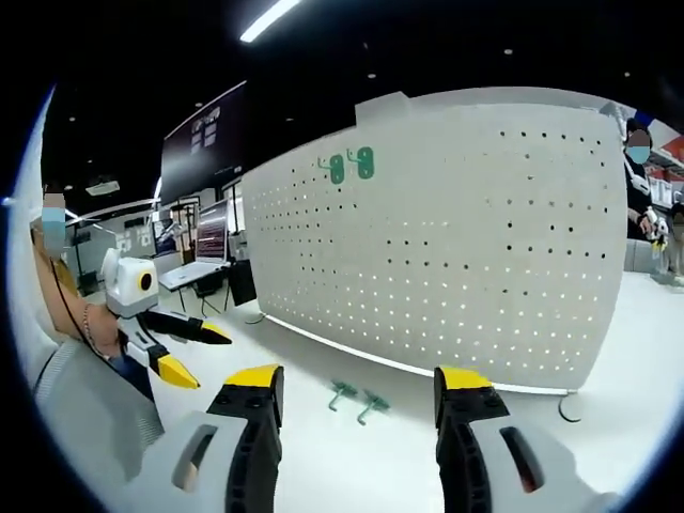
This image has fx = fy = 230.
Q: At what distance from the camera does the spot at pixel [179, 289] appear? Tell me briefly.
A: Roughly 56.5 cm.
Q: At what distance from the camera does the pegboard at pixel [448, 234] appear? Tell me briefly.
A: Roughly 25.0 cm.
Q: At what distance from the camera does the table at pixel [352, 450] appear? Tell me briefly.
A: Roughly 19.1 cm.
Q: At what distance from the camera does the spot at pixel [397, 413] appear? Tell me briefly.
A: Roughly 24.5 cm.
